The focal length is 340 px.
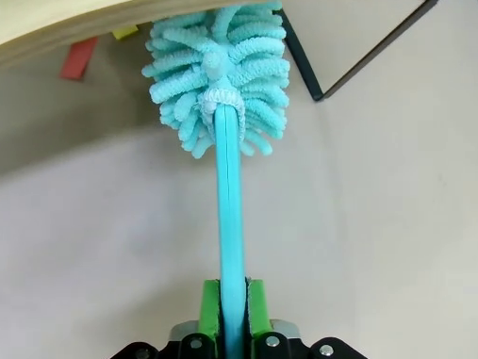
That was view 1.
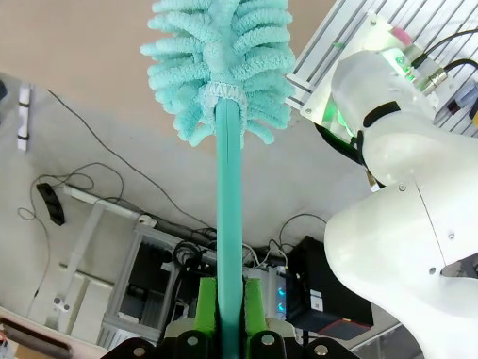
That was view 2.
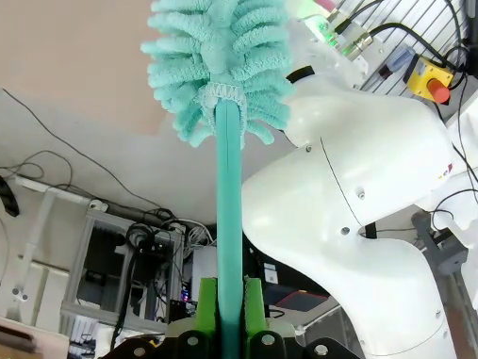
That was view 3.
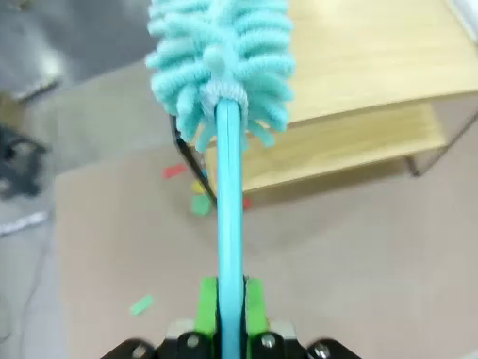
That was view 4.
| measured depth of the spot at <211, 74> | 12.9 cm |
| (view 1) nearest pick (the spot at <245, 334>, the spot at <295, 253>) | the spot at <245, 334> |
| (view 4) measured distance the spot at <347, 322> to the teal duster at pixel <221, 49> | 58.5 cm |
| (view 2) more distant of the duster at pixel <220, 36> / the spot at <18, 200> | the spot at <18, 200> |
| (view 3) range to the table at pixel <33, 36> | 41.3 cm |
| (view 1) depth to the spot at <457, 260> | 29.8 cm |
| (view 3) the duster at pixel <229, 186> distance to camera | 12.9 cm |
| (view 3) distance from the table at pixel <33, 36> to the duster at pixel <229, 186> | 46.6 cm |
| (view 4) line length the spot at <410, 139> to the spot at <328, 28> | 24.5 cm |
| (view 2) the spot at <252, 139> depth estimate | 157.7 cm |
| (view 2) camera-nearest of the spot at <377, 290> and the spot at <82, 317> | the spot at <377, 290> |
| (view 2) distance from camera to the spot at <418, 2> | 48.9 cm |
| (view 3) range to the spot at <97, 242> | 186.3 cm |
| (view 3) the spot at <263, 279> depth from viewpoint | 176.7 cm |
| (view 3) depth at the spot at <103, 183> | 183.7 cm |
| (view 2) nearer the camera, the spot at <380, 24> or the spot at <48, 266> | the spot at <380, 24> |
